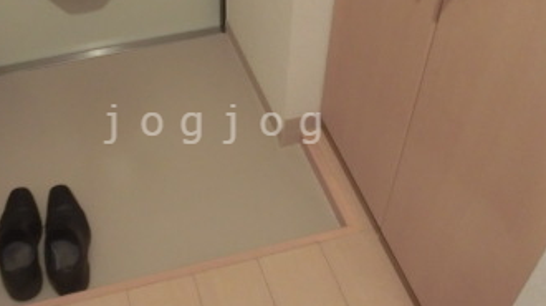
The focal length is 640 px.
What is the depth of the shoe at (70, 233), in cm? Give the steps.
Opposite edges: (67, 185), (64, 295)
True size across the view ≈ 25.8 cm
Size in the image = √((67 − 64)² + (295 − 185)²) = 110 px
Distance from the camera = focal length × true size ÷ size in the image = 640 × 25.8 ÷ 110 = 150.1 cm
